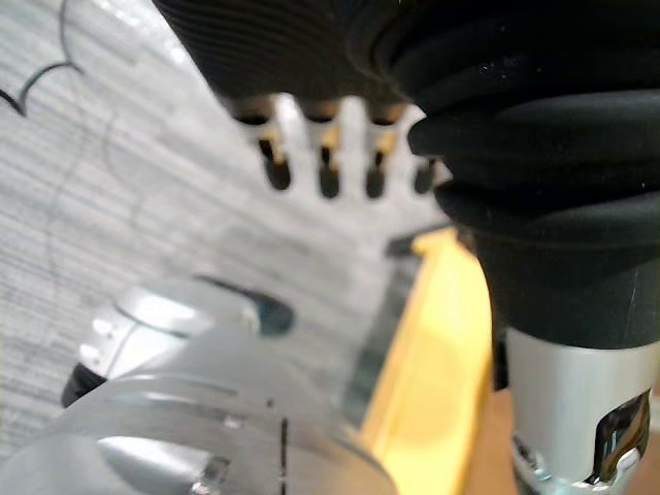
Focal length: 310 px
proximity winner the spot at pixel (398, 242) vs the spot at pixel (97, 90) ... The spot at pixel (97, 90).
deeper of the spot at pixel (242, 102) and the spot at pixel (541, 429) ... The spot at pixel (242, 102).
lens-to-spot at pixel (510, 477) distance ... 0.398 m.
